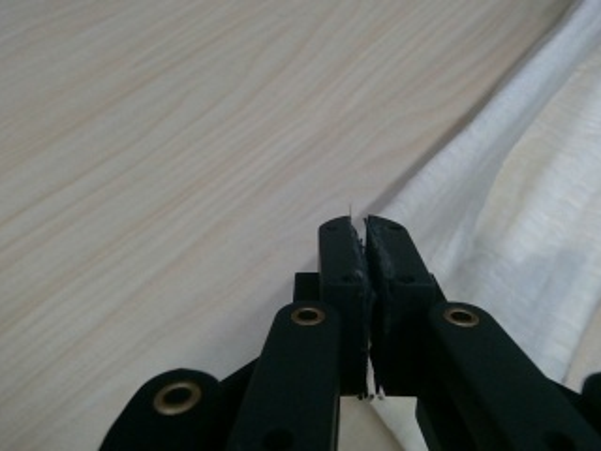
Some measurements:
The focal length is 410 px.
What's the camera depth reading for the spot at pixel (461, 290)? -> about 174 millimetres
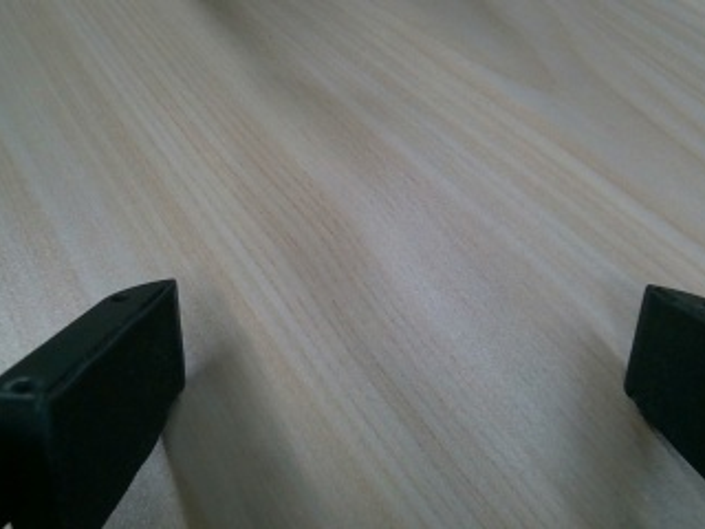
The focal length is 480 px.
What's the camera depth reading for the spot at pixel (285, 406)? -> about 96 millimetres
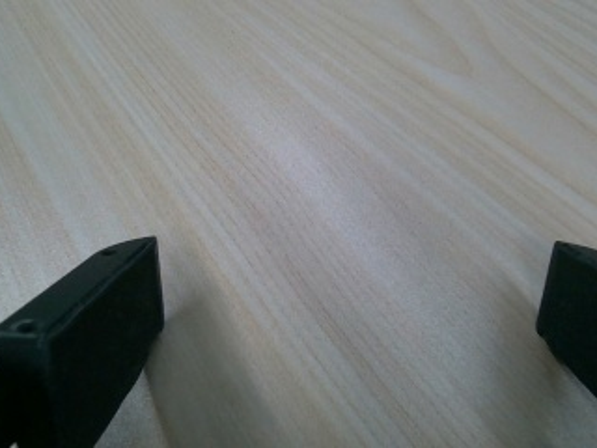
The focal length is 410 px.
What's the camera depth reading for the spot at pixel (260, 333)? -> about 97 millimetres
